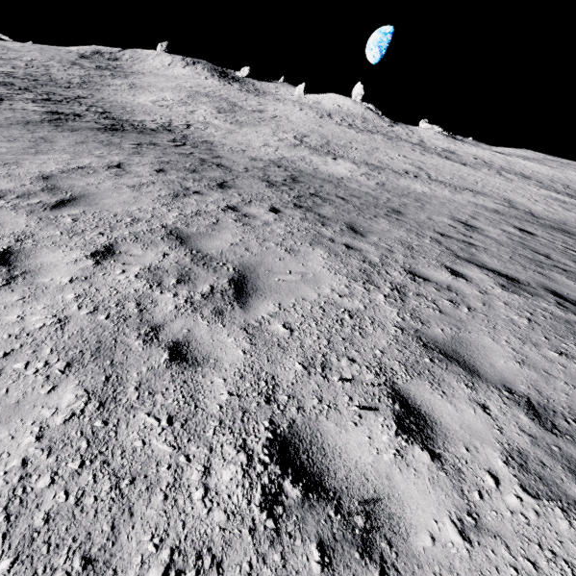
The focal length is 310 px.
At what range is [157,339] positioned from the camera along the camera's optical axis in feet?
9.11

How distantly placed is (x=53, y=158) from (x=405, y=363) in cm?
994

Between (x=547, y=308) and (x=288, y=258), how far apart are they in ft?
13.9

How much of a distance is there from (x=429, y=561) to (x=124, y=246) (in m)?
4.61

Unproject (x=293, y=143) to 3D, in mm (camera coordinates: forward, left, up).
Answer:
(25131, -468, 11863)

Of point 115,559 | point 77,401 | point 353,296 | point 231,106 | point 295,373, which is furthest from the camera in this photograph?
point 231,106

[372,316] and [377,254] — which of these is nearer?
[372,316]

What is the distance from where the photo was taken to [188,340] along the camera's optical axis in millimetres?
2910

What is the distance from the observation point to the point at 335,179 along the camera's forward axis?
14.8 metres

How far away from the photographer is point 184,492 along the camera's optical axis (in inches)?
70.7

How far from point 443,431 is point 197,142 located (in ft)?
59.4

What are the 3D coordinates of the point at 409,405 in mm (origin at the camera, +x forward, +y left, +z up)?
(2611, -1021, -987)

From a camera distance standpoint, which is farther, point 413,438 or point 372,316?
point 372,316

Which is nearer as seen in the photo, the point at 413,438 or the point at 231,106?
the point at 413,438

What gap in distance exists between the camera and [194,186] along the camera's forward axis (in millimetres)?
8152

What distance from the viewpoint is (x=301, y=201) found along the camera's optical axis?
29.0 ft

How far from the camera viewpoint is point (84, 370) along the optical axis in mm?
2432

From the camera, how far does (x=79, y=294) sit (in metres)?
3.26

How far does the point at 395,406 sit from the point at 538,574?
1.15m

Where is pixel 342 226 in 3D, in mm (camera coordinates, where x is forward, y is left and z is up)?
(7252, -1292, 1458)

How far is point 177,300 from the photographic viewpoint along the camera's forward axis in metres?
3.45

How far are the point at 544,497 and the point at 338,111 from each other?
56602mm

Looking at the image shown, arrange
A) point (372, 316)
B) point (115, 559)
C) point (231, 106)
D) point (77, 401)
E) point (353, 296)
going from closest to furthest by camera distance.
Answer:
1. point (115, 559)
2. point (77, 401)
3. point (372, 316)
4. point (353, 296)
5. point (231, 106)
